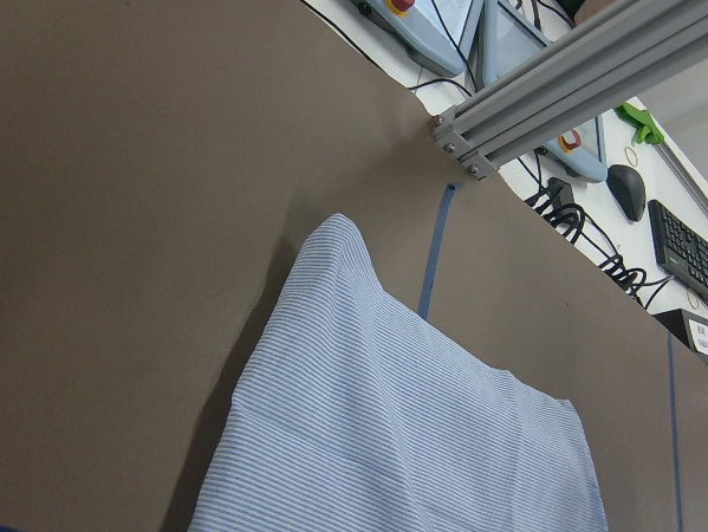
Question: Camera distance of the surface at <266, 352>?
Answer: 30.4 cm.

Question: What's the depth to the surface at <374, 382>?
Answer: 33.5 cm.

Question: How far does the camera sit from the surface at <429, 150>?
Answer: 48.4 cm.

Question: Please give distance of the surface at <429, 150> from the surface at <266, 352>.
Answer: 26.1 cm.

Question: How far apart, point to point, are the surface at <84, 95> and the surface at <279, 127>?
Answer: 12.7 cm.

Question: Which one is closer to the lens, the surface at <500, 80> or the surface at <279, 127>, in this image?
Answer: The surface at <279, 127>.

